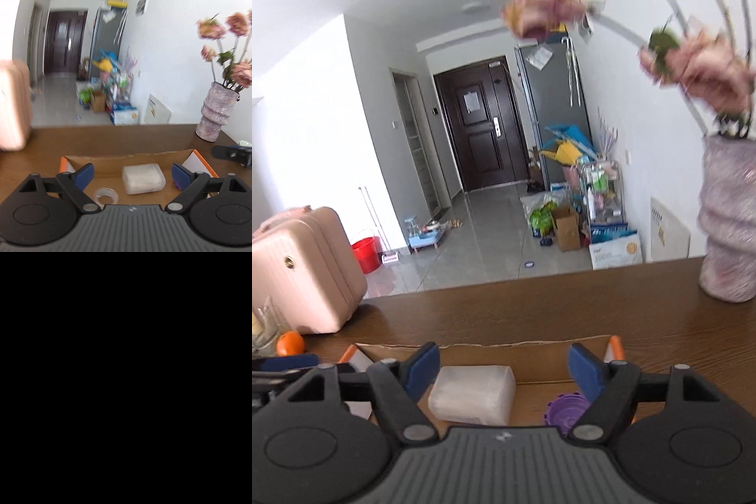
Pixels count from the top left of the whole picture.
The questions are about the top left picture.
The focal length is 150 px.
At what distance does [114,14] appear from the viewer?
2.153 m

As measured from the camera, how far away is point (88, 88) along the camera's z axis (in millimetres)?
2439

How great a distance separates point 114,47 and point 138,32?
0.928 meters

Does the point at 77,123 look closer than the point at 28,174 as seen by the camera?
No

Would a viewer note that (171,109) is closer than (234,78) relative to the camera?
No

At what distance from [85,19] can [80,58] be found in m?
1.260

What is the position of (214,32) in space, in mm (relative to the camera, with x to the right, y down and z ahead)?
(195, -214, 230)

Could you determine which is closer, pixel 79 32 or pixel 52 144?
pixel 52 144

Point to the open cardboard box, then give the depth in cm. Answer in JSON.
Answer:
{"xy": [108, 168], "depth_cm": 31.3}

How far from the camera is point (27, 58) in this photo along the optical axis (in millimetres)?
2491

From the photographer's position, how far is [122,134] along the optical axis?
49.4cm

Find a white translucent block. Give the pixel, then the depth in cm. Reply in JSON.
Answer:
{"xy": [143, 180], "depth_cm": 29.3}

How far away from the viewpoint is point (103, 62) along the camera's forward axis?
7.688ft

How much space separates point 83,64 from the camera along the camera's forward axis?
11.966 ft

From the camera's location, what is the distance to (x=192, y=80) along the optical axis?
0.931 m

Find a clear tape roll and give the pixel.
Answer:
(106, 196)

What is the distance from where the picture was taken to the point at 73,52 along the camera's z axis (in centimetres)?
376.7

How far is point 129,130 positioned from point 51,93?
2724 mm

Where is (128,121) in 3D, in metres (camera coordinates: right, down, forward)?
(0.028, -0.052, 1.723)

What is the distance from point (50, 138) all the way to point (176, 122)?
0.949m
